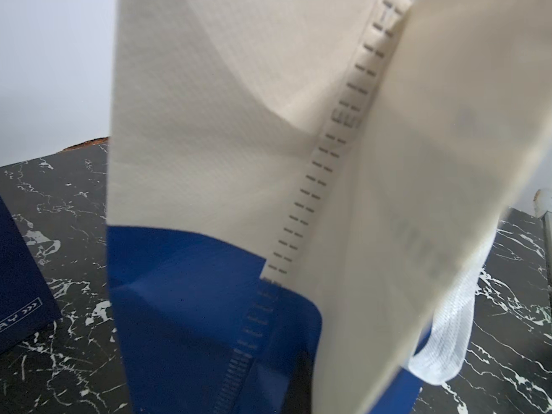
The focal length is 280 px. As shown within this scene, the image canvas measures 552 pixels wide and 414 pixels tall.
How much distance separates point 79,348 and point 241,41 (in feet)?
0.94

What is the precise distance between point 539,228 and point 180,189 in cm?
62.3

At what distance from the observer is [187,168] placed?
63 mm

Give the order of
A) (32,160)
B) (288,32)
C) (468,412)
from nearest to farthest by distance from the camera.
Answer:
(288,32) < (468,412) < (32,160)

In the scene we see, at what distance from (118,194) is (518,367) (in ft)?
1.21

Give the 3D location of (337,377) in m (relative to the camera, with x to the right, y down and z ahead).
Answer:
(0.014, 0.036, 0.061)

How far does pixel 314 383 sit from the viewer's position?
0.227ft

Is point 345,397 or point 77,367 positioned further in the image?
point 77,367

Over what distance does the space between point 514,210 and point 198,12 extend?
25.57 inches

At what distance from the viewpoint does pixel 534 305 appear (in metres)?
0.31

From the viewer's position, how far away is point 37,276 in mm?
237

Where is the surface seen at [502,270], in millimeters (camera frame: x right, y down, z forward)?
(321, 84, 357)

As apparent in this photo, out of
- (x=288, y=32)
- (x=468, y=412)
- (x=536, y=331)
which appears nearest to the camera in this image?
(x=288, y=32)

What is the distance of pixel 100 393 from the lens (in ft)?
0.75

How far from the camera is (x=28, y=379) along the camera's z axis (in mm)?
234

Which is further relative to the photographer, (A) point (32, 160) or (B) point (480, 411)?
(A) point (32, 160)

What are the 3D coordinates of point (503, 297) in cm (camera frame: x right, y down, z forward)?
(28.9, 10.8, 31.9)

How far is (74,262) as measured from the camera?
32.1 centimetres

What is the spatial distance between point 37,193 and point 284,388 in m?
0.45

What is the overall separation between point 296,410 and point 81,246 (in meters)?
0.34

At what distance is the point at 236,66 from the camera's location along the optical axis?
51 mm

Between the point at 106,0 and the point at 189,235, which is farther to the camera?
the point at 106,0

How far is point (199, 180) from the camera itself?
6.4cm
